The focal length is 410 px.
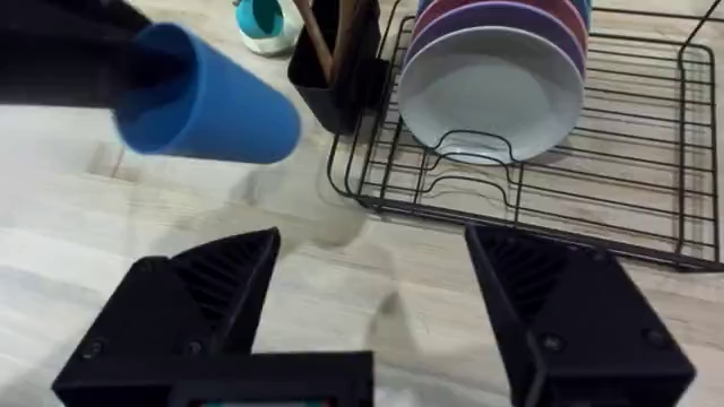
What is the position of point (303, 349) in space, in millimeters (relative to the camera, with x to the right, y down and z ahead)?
(-69, 167, 453)

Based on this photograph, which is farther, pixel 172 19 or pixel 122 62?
pixel 172 19

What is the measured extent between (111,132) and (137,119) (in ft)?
1.274

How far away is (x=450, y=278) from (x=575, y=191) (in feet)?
0.555

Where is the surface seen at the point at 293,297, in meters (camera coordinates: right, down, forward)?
(-0.081, 0.111, 0.458)

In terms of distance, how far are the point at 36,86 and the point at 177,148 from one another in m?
0.064

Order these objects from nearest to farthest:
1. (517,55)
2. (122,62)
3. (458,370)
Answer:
(122,62) → (517,55) → (458,370)

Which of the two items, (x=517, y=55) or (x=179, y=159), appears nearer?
(x=517, y=55)

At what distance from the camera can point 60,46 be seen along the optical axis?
0.183 metres

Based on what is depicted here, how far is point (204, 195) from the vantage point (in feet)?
1.688

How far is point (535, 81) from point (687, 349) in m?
0.295

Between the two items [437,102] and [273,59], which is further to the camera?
[273,59]

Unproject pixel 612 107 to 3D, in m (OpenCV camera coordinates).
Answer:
(0.289, -0.106, 0.486)

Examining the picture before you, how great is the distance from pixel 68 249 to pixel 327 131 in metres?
0.353

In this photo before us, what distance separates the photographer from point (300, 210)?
1.611 ft

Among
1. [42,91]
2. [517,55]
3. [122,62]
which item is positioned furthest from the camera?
[517,55]

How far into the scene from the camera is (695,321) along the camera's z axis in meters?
0.402

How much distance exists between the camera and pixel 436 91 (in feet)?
1.412

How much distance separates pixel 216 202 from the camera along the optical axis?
508 mm

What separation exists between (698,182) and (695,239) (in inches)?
2.54

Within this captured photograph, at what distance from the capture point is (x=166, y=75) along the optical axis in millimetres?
249

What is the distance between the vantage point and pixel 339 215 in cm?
48.3

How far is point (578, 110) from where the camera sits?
38.8cm
